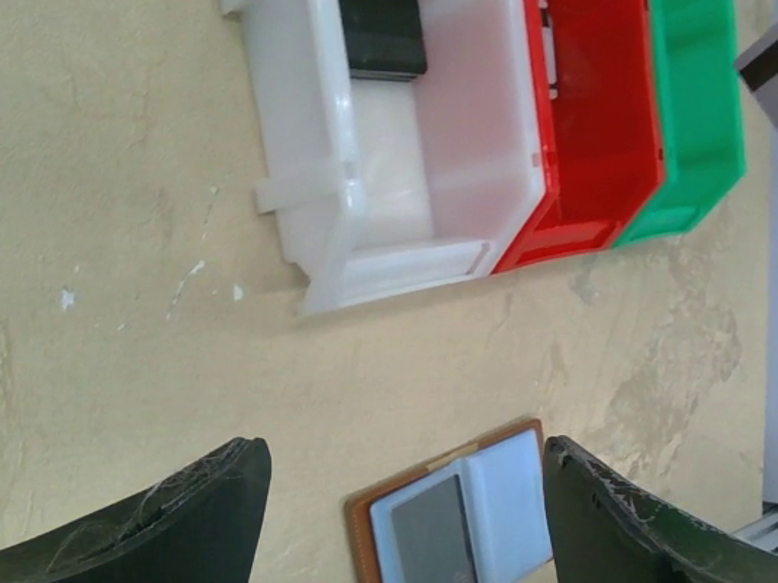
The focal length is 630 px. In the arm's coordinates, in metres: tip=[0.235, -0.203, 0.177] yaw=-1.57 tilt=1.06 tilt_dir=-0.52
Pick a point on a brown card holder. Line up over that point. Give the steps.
Brown card holder: at (360, 499)
Going straight down, the gripper lands at: (166, 408)
Offset right in the image ≈ 0.102 m
Offset up in the image ≈ -0.054 m
Image right, in the arm's axes = (cos(yaw), sin(yaw)) = (cos(-1.57), sin(-1.57)) = (0.001, -1.000)
Image up, in the arm's axes = (-sin(yaw), cos(yaw)) = (1.000, 0.001)
Move = offset right × image right + offset up × image up = 0.102 × (0.001, -1.000) + (-0.054) × (1.000, 0.001) = (-0.054, -0.102) m
New position = tip + move = (0.235, -0.203) + (-0.054, -0.102) = (0.181, -0.305) m
Distance to move = √((-0.054)² + (-0.102)²) = 0.115 m
Lined up already (within 0.02 m)? 0.115 ≥ 0.02, so no
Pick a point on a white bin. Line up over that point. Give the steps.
White bin: at (402, 187)
Going straight down, the gripper lands at: (166, 408)
Offset right in the image ≈ 0.125 m
Offset up in the image ≈ 0.119 m
Image right, in the arm's axes = (cos(yaw), sin(yaw)) = (cos(-1.57), sin(-1.57)) = (0.001, -1.000)
Image up, in the arm's axes = (-sin(yaw), cos(yaw)) = (1.000, 0.001)
Move = offset right × image right + offset up × image up = 0.125 × (0.001, -1.000) + 0.119 × (1.000, 0.001) = (0.119, -0.125) m
New position = tip + move = (0.235, -0.203) + (0.119, -0.125) = (0.354, -0.328) m
Distance to move = √(0.119² + (-0.125)²) = 0.173 m
Lined up already (within 0.02 m)? 0.173 ≥ 0.02, so no
